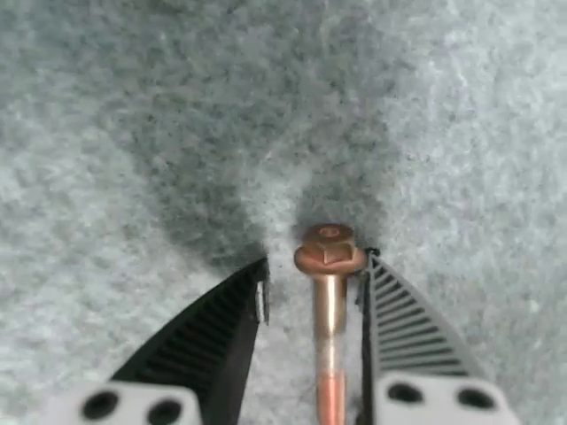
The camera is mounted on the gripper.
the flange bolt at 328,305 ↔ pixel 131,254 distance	57 millimetres.
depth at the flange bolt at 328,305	114 millimetres.
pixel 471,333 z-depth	144 millimetres.
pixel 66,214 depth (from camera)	104 millimetres.
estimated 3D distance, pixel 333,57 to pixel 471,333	107 millimetres.
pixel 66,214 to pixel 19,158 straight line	17 millimetres.
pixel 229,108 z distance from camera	107 millimetres.
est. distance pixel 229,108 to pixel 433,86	60 millimetres.
